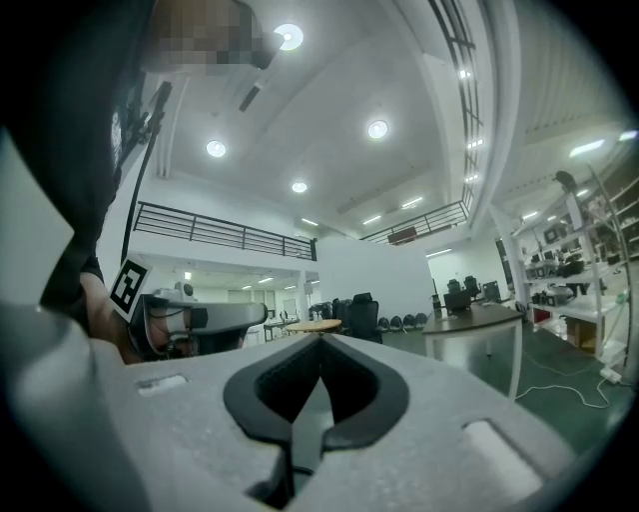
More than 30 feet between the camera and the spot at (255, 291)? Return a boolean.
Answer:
False
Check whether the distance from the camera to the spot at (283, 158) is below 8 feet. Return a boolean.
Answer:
False
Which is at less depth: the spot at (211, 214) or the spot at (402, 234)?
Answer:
The spot at (211, 214)
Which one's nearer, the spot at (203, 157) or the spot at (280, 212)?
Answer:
The spot at (203, 157)
